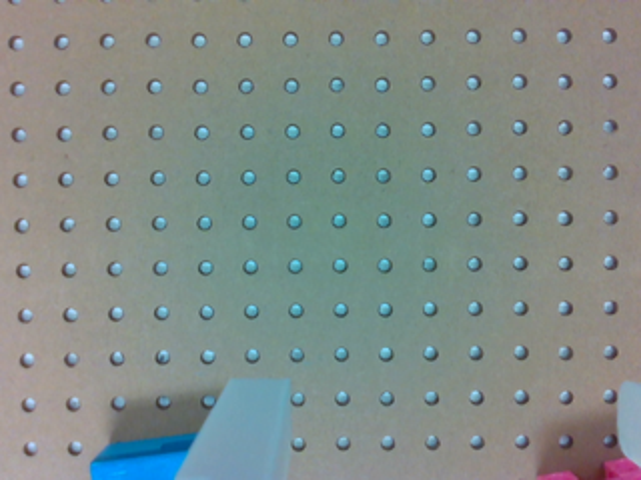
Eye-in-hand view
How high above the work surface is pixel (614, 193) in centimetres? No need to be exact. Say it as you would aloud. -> zero centimetres
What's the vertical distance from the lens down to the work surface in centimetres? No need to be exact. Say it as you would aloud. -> thirty-five centimetres
